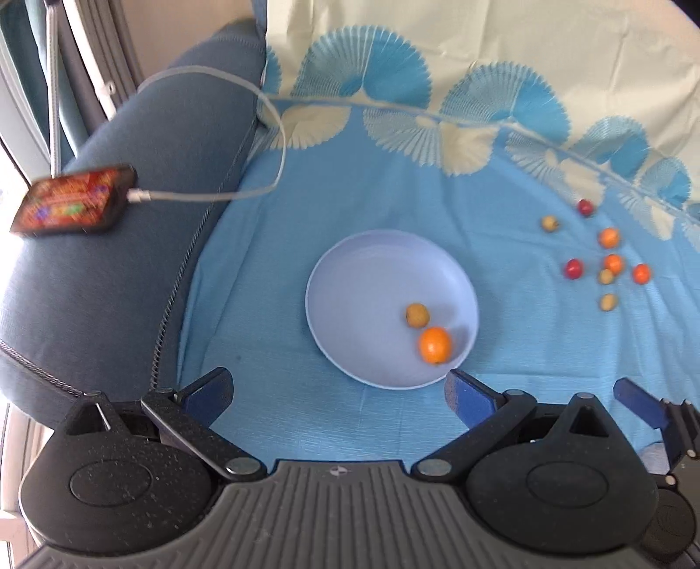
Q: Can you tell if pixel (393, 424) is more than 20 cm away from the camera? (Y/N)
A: Y
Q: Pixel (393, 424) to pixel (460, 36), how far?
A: About 60.9 cm
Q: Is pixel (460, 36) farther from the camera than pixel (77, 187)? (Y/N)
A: Y
